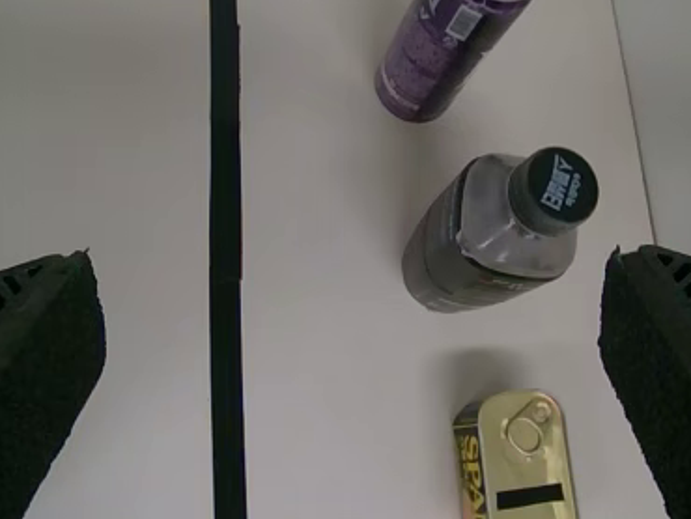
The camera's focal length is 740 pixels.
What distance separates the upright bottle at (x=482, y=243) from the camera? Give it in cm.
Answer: 36.4 cm
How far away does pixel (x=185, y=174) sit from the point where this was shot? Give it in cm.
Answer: 46.8 cm
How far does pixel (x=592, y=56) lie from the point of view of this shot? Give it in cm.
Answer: 56.0 cm
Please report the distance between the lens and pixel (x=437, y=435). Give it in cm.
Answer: 46.0 cm
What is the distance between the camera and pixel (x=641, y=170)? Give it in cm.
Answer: 54.3 cm
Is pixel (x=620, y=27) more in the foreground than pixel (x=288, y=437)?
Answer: no
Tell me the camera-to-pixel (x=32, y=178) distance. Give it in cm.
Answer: 44.8 cm
